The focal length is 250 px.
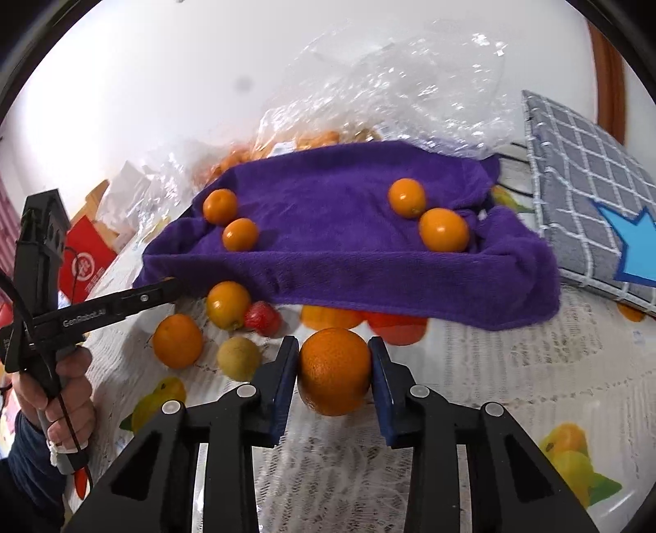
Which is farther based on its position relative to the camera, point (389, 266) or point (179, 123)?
point (179, 123)

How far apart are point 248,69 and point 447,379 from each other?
1.900 feet

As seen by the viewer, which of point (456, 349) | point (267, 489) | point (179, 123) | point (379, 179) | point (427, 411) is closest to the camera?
point (427, 411)

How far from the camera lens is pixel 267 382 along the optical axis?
0.266ft

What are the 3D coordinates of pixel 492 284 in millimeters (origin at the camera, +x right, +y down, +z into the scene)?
(82, 3, 112)

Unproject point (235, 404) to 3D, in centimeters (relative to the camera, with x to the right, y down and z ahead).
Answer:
(-3.0, 3.9, 6.7)

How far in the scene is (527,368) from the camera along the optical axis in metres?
0.10

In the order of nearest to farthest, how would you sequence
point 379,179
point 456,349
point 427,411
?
point 427,411, point 456,349, point 379,179

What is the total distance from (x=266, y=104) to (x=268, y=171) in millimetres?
178

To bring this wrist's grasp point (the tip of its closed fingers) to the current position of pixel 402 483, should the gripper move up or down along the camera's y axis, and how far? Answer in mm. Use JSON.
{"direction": "down", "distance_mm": 55}

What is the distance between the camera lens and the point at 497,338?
119 millimetres

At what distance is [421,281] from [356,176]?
19.0cm

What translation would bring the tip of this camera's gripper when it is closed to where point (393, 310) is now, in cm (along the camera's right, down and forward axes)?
(3.5, -1.8, 1.7)

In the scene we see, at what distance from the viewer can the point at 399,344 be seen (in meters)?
0.14

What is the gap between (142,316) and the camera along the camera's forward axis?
0.20 meters

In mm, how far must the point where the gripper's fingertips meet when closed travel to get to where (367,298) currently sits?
37

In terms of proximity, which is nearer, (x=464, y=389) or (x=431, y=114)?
(x=464, y=389)

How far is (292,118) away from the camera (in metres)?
0.37

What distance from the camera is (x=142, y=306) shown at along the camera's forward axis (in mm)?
148

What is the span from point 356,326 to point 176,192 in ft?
1.30

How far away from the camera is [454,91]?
214 millimetres

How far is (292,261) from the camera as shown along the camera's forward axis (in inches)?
5.93

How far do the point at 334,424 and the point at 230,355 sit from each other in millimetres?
68

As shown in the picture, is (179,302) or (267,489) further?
(179,302)

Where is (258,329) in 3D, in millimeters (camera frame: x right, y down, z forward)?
(-47, 32, 152)

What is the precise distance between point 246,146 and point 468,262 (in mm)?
474

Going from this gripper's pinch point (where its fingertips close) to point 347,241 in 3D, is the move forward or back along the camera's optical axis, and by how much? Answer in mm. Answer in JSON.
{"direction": "forward", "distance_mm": 70}
